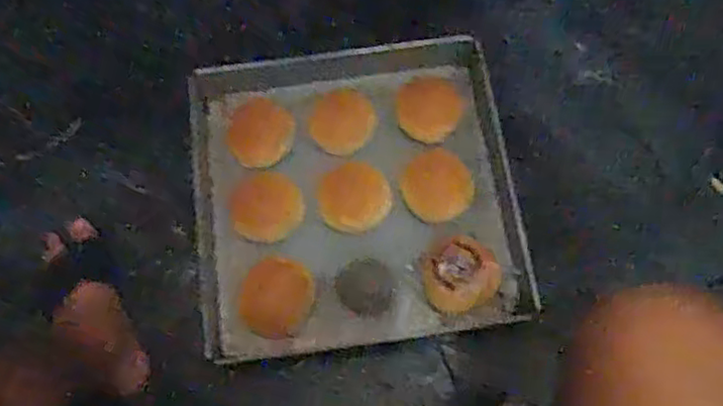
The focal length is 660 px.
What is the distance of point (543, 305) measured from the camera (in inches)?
34.36

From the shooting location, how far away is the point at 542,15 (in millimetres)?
934

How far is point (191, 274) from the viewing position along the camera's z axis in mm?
883

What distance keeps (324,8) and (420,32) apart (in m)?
0.15

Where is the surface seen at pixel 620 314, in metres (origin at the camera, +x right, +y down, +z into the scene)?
(0.326, 0.140, 0.826)

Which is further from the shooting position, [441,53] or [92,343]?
[441,53]

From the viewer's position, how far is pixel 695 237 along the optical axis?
2.565 feet

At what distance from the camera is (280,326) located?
886 mm

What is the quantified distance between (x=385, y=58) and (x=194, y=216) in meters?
0.37

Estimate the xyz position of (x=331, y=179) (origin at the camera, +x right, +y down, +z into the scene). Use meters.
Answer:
(-0.043, -0.035, 0.956)

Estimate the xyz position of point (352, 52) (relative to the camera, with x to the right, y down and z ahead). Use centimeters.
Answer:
(-1.3, -23.0, 100.2)

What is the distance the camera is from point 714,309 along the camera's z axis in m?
0.75

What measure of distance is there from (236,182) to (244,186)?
0.01 meters

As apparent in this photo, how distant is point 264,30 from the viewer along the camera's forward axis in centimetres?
98.2

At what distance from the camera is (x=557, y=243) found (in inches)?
34.55

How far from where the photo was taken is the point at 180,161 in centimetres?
91.9

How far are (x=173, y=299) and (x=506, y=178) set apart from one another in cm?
48.5

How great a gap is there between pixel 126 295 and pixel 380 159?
39.8 centimetres

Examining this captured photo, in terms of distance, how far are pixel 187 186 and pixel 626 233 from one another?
58.9 centimetres

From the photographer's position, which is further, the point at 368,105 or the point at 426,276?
the point at 368,105

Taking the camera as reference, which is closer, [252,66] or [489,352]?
[489,352]
